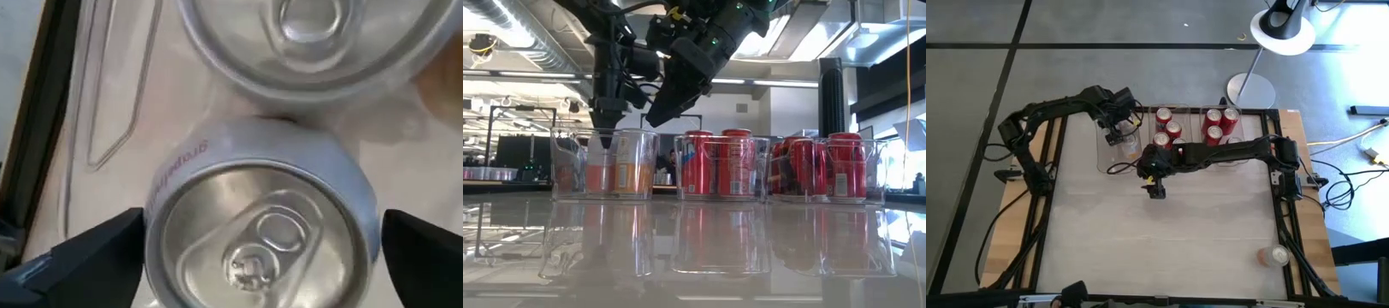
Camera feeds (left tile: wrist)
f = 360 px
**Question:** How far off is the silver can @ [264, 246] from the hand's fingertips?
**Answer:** 17mm.

